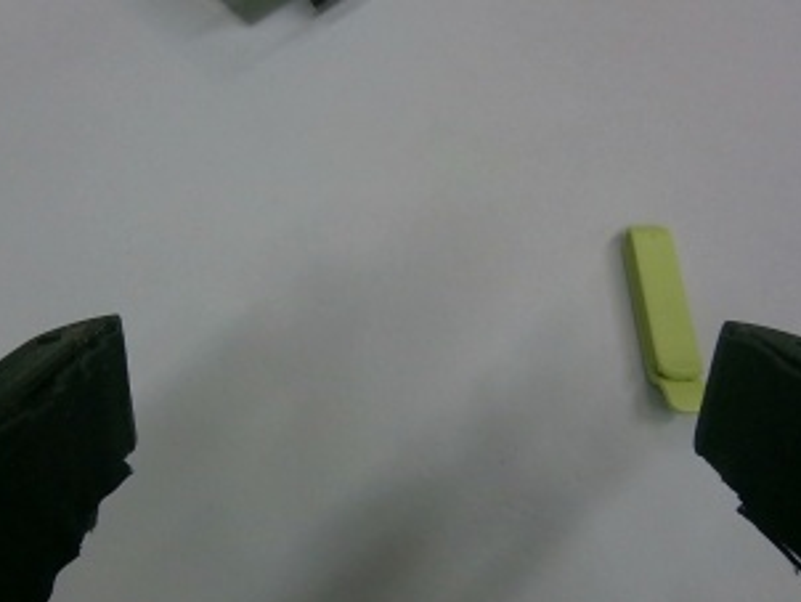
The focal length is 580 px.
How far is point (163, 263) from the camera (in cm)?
20.7
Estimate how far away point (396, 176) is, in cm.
21.9
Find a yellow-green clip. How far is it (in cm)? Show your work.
Location: (667, 335)
Opposite edges: (642, 227), (684, 411)
Span in the image = √((684 - 642)² + (411 - 227)²) = 189 px
True span ≈ 6.3 cm
Depth = focal length · true span / span in the image = 580 · 6.3 / 189 = 19.3 cm
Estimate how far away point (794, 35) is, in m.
0.242
